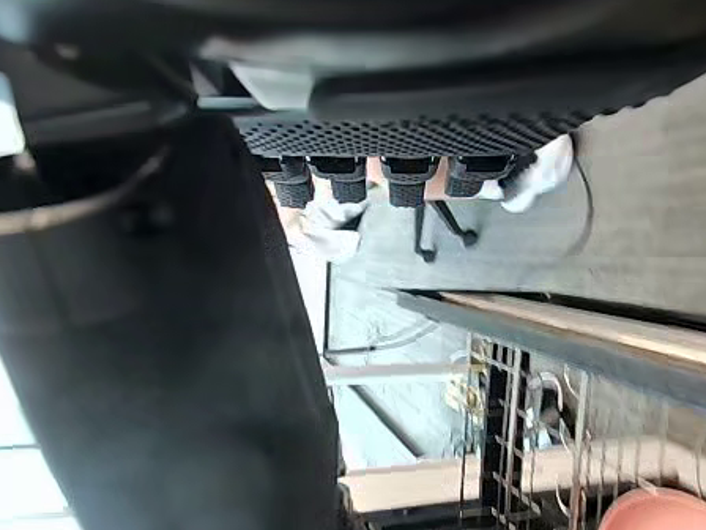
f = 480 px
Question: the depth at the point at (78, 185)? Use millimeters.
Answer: 51

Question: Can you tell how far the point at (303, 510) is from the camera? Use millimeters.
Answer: 67

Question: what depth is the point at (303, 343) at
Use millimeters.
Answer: 68

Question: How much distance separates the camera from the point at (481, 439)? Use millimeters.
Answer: 612

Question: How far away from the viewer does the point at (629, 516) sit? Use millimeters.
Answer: 401

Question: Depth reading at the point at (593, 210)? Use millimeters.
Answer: 1118

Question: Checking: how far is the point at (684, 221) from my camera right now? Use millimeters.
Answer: 876

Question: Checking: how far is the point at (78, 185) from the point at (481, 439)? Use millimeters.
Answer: 642

